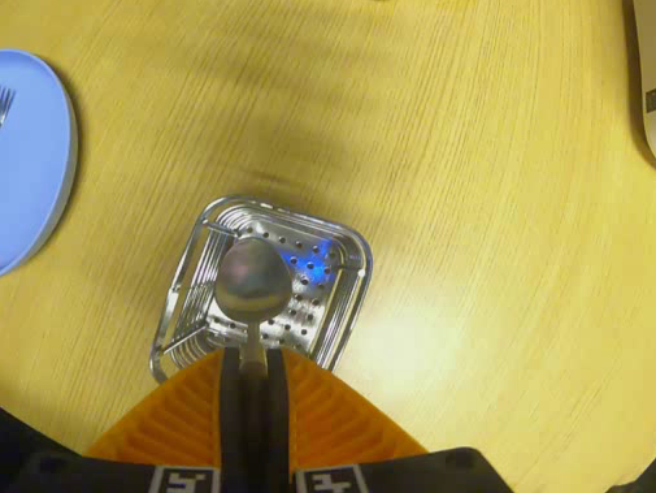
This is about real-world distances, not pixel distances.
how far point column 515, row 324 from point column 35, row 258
About 354 mm apart.

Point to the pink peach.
I can't find the pink peach in this picture.

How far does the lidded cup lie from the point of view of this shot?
There isn't a lidded cup in this view.

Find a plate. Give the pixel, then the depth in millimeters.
column 27, row 133, 255 mm

